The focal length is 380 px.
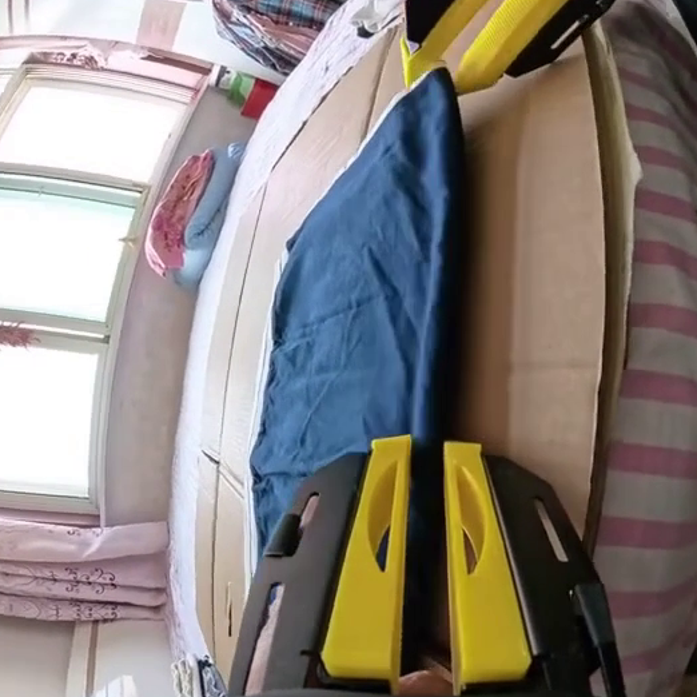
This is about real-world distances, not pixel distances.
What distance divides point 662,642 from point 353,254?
0.463 metres

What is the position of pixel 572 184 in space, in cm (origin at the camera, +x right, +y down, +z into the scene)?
(14.5, -12.1, 22.2)

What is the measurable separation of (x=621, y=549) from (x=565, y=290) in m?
0.175

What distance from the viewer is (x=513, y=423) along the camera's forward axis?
0.758ft

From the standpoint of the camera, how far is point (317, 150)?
78.9 centimetres

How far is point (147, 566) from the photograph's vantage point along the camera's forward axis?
8.485 ft

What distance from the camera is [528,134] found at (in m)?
0.263

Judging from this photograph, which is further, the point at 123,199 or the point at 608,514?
the point at 123,199

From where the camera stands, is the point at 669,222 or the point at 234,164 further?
the point at 234,164

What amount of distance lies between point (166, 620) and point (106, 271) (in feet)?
10.175

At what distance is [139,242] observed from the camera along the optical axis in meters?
3.077

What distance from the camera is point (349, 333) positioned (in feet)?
1.296

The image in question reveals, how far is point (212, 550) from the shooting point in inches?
40.66

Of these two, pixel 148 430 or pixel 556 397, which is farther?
pixel 148 430

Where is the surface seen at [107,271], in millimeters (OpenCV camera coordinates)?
(-2246, -816, 3215)

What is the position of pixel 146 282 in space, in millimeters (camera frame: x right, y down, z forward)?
(-1725, -628, 3057)

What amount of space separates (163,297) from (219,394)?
7.586 feet

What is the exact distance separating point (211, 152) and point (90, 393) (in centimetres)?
222.7

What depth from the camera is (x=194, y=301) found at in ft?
10.458

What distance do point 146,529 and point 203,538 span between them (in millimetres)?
1988

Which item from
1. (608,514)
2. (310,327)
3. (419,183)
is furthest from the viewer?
(310,327)

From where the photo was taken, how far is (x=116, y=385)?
289.5 centimetres

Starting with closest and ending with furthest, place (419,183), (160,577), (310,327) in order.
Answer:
1. (419,183)
2. (310,327)
3. (160,577)
